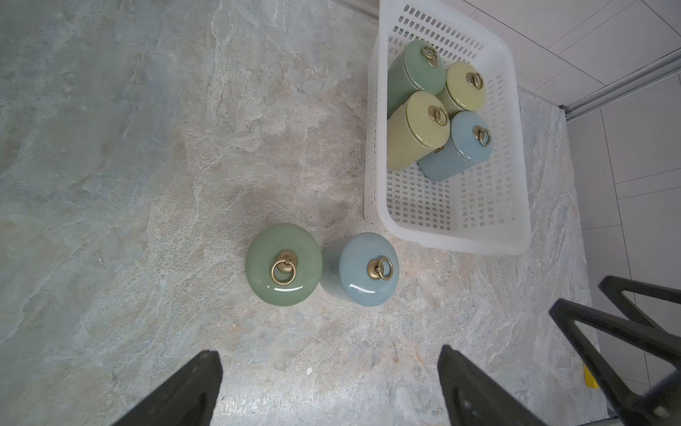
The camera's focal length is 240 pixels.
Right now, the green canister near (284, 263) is 14.1cm from the gripper tips.
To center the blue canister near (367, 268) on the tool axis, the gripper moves 4.0cm to the right and 7.5cm down.
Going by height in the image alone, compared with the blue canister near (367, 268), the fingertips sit lower.
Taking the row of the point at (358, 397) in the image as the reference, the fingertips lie above it.
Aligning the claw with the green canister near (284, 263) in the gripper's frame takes 4.5cm to the left and 4.8cm down.
